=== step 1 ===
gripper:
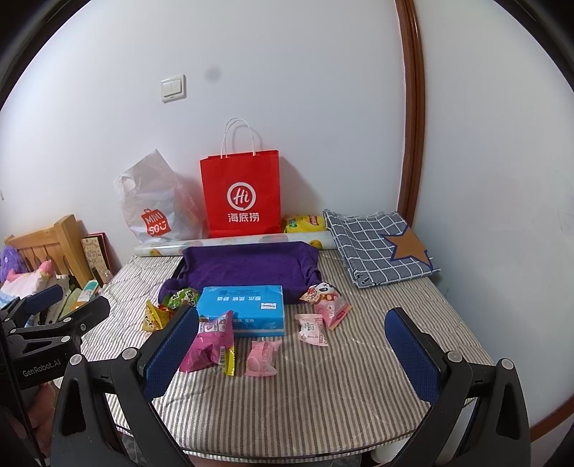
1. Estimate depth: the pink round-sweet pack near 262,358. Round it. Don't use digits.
Thirty centimetres
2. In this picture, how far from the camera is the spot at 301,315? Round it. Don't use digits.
Forty centimetres
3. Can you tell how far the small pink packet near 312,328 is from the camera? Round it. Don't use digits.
Thirty-six centimetres
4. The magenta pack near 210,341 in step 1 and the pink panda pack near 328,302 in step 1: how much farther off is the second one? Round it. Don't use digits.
Eleven centimetres
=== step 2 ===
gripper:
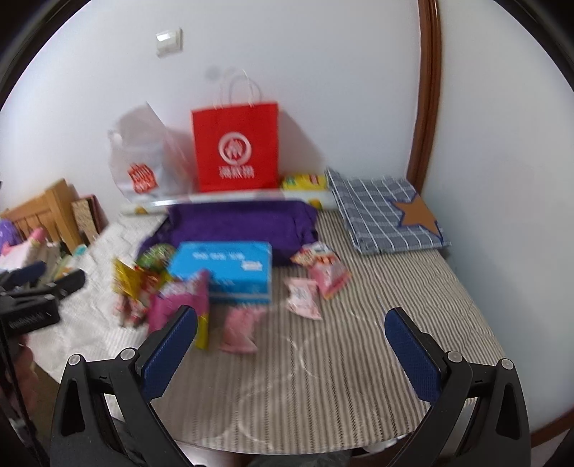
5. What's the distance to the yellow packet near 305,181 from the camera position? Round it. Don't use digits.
Sixty-three centimetres
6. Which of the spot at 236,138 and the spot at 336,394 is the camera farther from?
The spot at 236,138
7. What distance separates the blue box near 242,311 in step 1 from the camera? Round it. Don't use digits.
Thirty-five centimetres
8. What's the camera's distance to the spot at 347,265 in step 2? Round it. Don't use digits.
Forty centimetres
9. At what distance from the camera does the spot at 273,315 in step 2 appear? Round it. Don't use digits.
Thirty centimetres
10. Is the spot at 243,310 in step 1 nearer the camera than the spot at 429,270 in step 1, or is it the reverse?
The spot at 243,310 in step 1
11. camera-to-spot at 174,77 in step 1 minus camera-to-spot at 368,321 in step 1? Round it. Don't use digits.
Nine centimetres
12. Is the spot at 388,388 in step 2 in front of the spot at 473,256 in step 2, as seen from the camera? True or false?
True
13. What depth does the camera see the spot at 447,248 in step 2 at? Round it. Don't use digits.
Fifty-three centimetres
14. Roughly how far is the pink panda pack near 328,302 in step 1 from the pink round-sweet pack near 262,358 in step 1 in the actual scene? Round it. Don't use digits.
Sixteen centimetres
